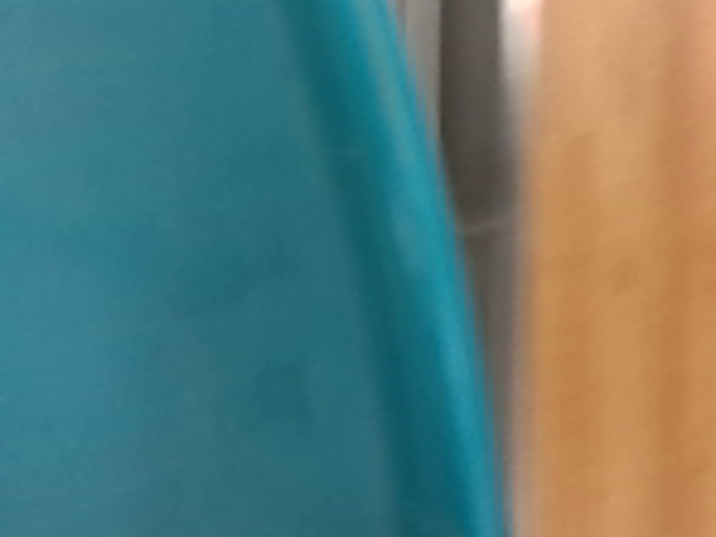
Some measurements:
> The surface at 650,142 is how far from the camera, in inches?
approximately 20 inches
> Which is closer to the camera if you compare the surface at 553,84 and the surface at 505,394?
the surface at 505,394
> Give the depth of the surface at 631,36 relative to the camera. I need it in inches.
approximately 19 inches
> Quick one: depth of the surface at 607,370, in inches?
approximately 20 inches
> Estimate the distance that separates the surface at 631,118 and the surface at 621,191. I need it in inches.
approximately 1 inch
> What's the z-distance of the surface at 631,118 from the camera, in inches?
approximately 19 inches
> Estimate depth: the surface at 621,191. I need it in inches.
approximately 19 inches
